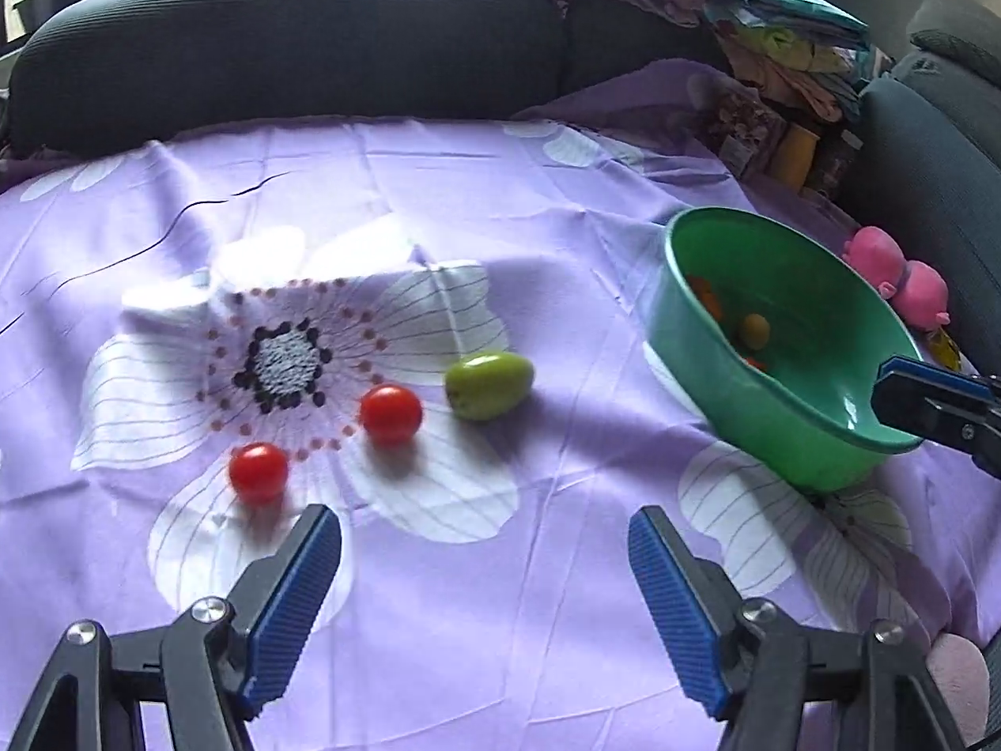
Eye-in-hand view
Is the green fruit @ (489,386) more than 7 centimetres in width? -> No
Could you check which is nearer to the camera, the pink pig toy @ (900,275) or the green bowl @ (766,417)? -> The green bowl
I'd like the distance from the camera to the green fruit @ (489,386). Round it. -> About 22 centimetres
